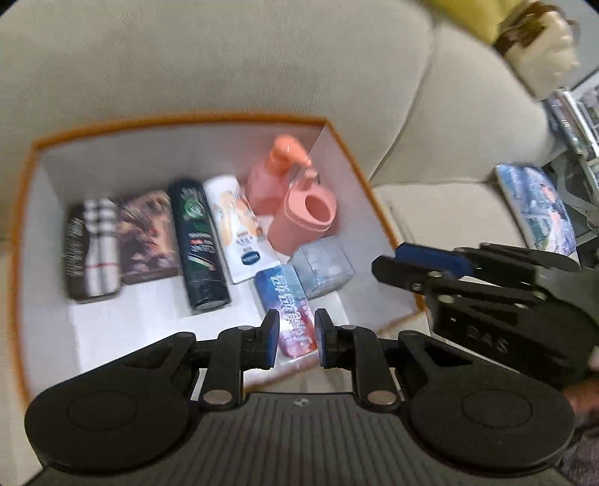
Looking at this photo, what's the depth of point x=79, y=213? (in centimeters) I'd say 21.4cm.
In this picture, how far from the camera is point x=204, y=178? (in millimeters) 272mm.
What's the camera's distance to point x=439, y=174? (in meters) Roughly 0.469m from the viewpoint.
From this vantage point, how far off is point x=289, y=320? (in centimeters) Roughly 24.8cm.
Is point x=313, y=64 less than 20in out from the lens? Yes.
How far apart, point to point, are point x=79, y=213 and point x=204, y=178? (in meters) That's roughly 0.141m.
